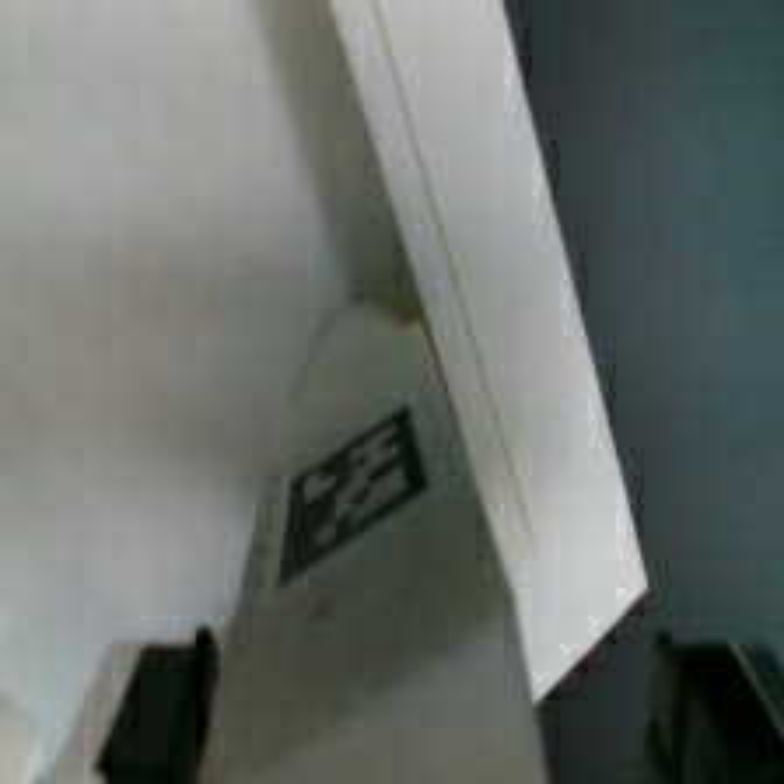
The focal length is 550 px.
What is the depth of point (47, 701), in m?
0.139
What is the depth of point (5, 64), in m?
0.117
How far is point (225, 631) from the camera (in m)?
0.140
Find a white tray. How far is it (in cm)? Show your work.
Pixel: (491, 316)
Edge pixels: (439, 350), (580, 309)
Apparent span = √((580 − 439)² + (350 − 309)²) = 147 px
True span ≈ 2.8 cm
Distance = focal length × true span / apparent span = 550 × 2.8 / 147 = 10.5 cm
